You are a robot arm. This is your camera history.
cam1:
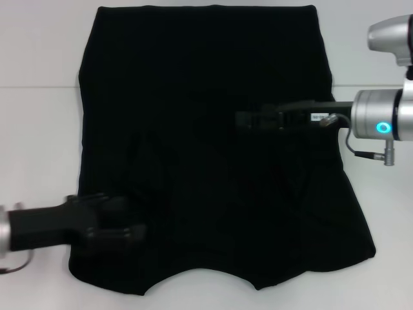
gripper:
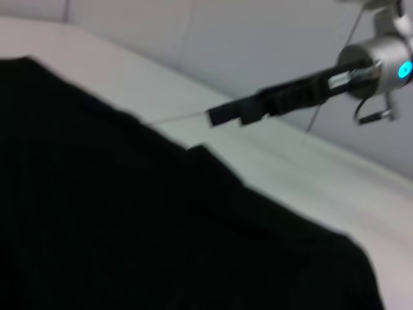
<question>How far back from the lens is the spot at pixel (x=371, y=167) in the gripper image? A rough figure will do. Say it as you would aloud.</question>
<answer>Seven hundred ninety-one millimetres</answer>
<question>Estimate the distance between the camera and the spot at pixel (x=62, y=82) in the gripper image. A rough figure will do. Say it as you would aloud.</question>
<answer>Six hundred twenty millimetres</answer>
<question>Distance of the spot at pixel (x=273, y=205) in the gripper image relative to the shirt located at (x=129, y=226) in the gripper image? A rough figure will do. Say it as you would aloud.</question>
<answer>One hundred eighty-three millimetres</answer>
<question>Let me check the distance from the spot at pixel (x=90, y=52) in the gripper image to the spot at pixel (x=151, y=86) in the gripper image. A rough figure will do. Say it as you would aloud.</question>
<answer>One hundred ninety-one millimetres</answer>
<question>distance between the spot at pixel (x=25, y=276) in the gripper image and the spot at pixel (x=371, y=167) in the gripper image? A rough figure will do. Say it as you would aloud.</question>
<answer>Six hundred ninety-two millimetres</answer>
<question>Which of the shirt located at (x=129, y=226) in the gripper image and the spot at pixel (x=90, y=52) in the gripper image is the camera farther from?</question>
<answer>The spot at pixel (x=90, y=52) in the gripper image</answer>
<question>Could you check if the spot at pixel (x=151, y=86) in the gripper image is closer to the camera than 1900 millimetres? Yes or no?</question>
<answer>Yes</answer>
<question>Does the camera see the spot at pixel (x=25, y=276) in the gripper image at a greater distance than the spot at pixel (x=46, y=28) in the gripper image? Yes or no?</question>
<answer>No</answer>
